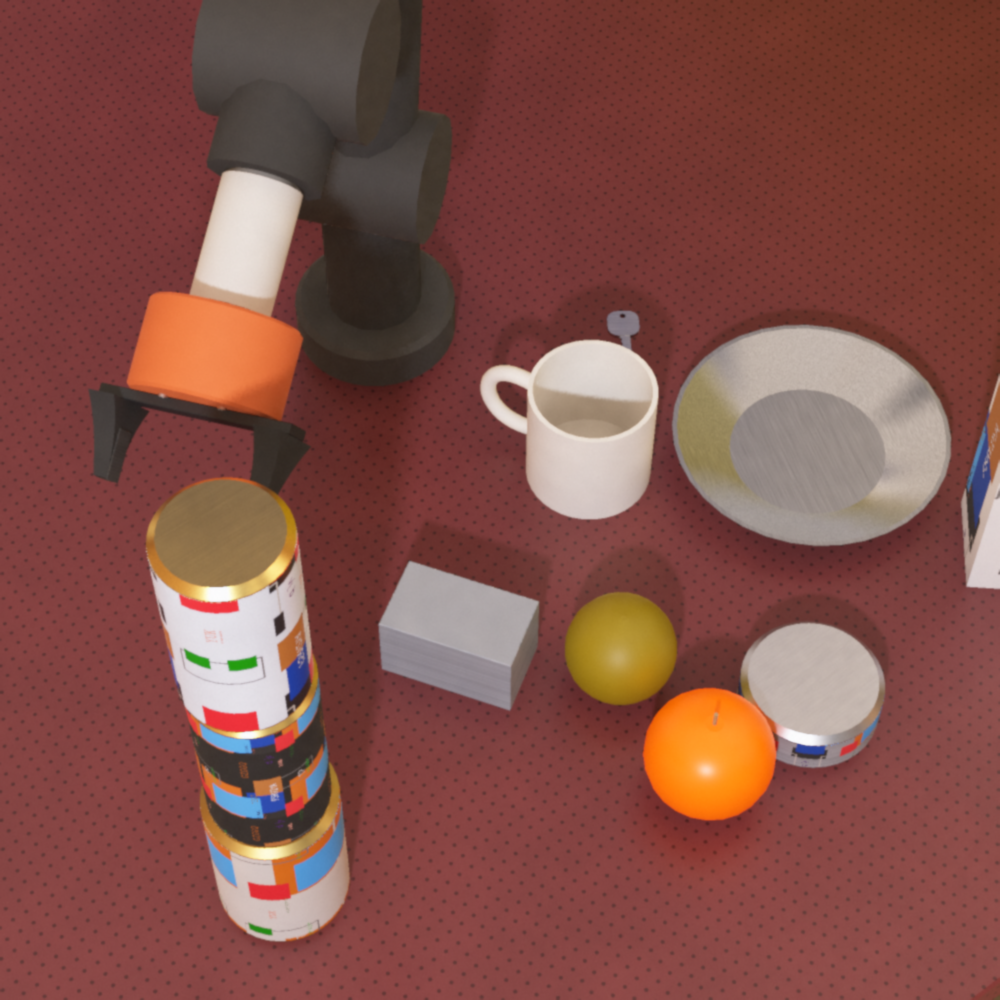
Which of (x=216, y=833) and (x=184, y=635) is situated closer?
(x=184, y=635)

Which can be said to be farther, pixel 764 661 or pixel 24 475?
pixel 24 475

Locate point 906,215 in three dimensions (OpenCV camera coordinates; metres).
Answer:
(0.288, -0.201, 1.553)

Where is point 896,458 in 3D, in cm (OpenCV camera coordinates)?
(25.6, -2.7, 141.8)

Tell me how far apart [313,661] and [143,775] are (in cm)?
26.5

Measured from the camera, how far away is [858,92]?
63.97 inches

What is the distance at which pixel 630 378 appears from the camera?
4.559 ft

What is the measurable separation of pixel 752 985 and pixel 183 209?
2.254 feet

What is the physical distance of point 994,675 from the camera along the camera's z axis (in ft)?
4.369

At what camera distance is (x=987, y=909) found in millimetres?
1241

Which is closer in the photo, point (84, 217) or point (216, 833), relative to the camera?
point (216, 833)

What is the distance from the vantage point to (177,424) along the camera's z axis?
56.74 inches

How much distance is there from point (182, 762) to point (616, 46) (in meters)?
0.671

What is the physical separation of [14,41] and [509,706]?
27.11 inches

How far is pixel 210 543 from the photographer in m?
0.956

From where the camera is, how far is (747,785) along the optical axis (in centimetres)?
123.0

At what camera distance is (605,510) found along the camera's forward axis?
1392 mm
